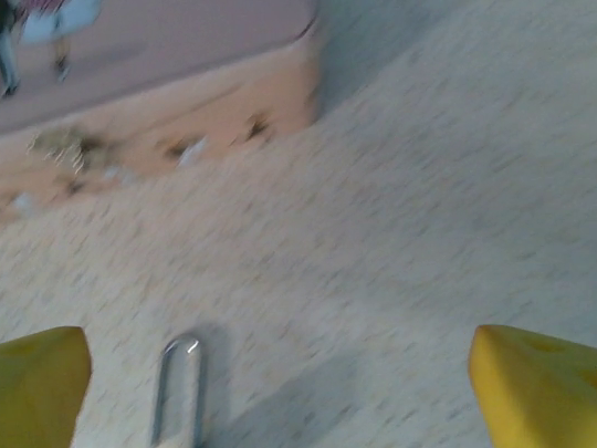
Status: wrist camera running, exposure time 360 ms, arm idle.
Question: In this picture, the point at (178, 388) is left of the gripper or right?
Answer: left

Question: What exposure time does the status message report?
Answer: 360 ms

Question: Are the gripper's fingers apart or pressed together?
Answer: The fingers are apart, with a wide gap between them.

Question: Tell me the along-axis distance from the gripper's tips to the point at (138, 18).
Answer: 5.0 inches

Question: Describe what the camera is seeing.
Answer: Two yellow gripper fingers are over a pale speckled surface, with a narrow metal loop near the bottom and part of a pinkish, round-cornered box-like object with printed figures at the upper left.

